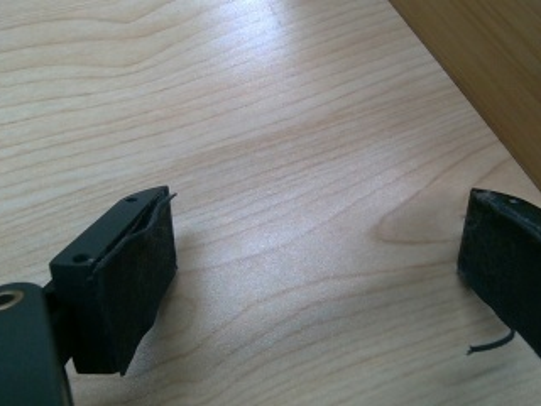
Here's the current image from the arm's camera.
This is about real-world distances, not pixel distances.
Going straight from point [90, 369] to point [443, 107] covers 12.7cm.
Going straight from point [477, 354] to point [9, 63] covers 18.3cm.
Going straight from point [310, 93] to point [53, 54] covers 9.9cm.
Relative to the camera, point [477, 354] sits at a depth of 9.1cm.
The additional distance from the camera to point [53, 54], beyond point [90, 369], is 7.5cm.
